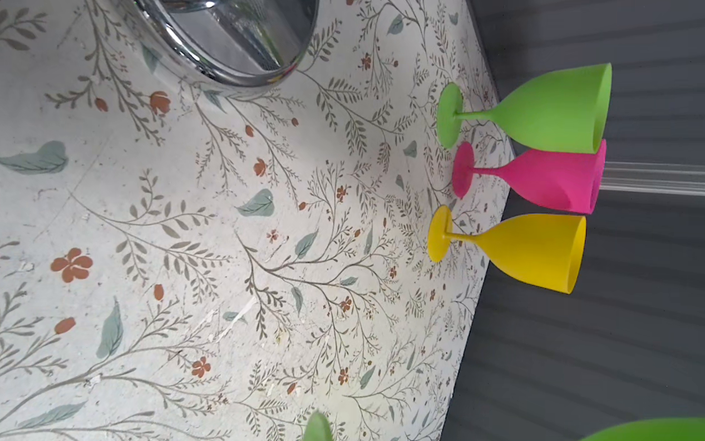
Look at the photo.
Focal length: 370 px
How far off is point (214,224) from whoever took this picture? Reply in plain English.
24.5 cm, roughly.
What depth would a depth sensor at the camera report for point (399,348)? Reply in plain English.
Somewhere near 48.6 cm.
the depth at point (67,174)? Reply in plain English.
Somewhere near 17.8 cm.
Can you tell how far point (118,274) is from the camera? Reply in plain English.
19.9 cm from the camera.
